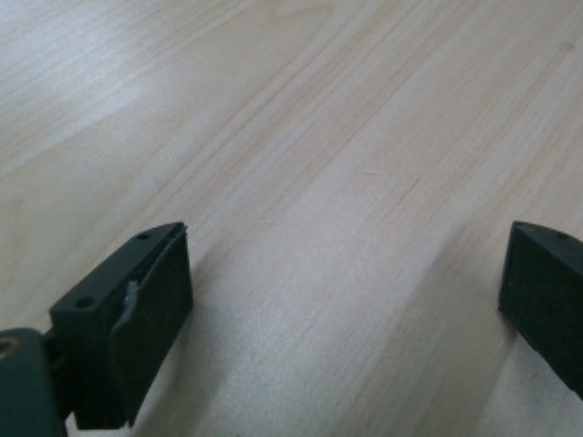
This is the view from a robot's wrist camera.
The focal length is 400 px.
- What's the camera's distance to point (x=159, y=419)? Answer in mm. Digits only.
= 93
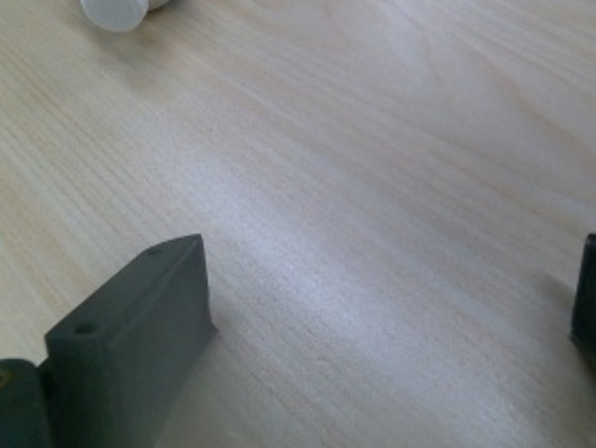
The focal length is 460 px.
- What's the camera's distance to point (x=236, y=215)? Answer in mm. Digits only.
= 120
